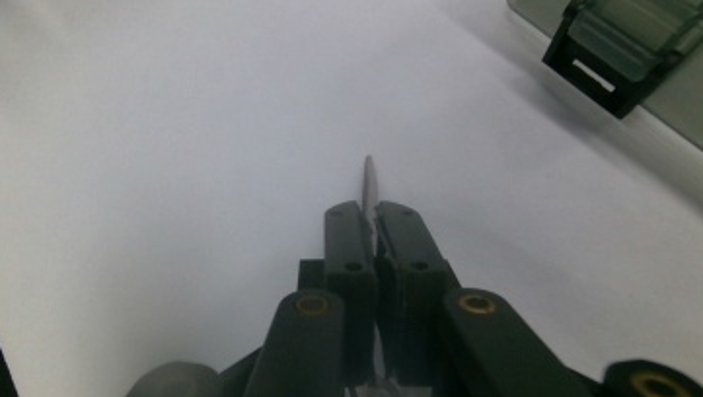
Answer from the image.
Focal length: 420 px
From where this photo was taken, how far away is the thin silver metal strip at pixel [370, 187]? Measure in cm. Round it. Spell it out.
Thirteen centimetres.
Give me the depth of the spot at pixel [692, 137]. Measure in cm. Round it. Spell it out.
Eleven centimetres.
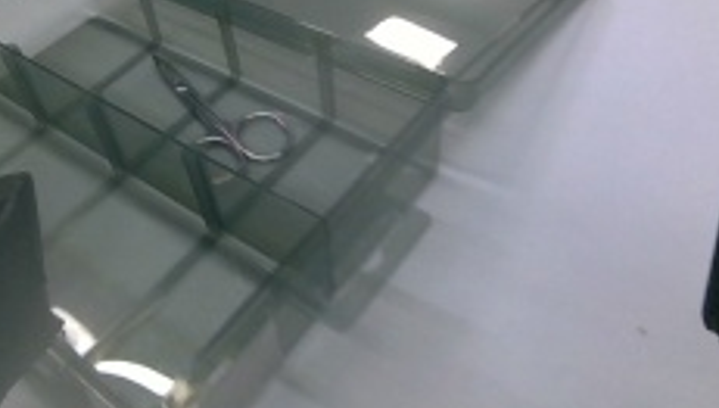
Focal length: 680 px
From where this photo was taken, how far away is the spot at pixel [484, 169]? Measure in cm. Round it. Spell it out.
Twenty-four centimetres.
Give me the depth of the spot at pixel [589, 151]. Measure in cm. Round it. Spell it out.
Twenty-four centimetres.
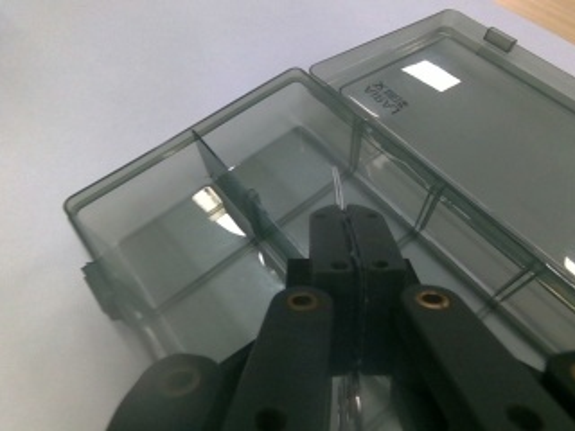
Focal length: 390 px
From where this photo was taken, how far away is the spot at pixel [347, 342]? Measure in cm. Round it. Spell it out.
Eight centimetres.
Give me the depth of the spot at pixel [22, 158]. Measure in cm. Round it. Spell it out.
Twenty-four centimetres.
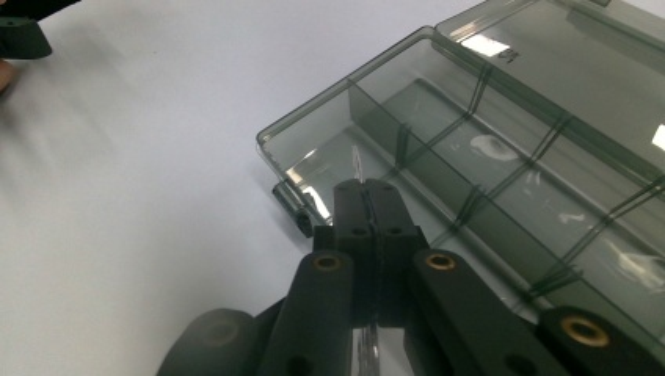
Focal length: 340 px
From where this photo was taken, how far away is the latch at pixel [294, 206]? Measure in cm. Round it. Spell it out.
Eighteen centimetres.
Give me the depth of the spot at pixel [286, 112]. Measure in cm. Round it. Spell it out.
Twenty-four centimetres.
